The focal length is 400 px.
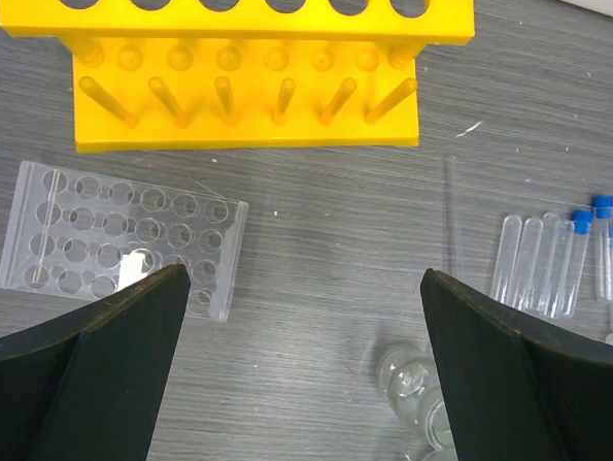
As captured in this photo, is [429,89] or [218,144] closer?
[218,144]

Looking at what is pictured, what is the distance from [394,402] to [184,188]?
20.9 cm

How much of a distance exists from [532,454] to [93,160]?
283 millimetres

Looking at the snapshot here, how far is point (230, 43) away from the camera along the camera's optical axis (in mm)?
269

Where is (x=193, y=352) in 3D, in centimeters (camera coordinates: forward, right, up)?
(27.7, -7.8, -8.3)

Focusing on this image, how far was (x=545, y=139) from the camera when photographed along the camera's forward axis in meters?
0.312

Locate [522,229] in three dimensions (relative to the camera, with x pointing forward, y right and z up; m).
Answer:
(0.307, 0.166, 0.001)

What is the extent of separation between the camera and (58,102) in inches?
10.54

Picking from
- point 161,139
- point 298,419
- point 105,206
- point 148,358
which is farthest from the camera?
point 298,419

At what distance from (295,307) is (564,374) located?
0.227 meters

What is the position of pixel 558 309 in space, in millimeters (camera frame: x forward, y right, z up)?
(311, 196, -62)

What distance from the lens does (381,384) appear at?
0.294 m

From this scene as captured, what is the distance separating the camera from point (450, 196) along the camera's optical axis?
30.2 cm

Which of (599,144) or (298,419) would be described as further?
(599,144)

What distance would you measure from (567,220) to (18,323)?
0.400 metres

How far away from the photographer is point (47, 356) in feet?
0.234

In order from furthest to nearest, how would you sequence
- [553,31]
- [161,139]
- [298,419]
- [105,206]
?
[553,31] → [298,419] → [161,139] → [105,206]

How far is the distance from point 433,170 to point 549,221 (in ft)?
0.330

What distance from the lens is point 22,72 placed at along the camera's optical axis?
10.44 inches

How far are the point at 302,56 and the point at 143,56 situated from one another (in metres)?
0.104

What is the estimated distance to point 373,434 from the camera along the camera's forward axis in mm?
293

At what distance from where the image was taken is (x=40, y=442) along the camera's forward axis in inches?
2.82
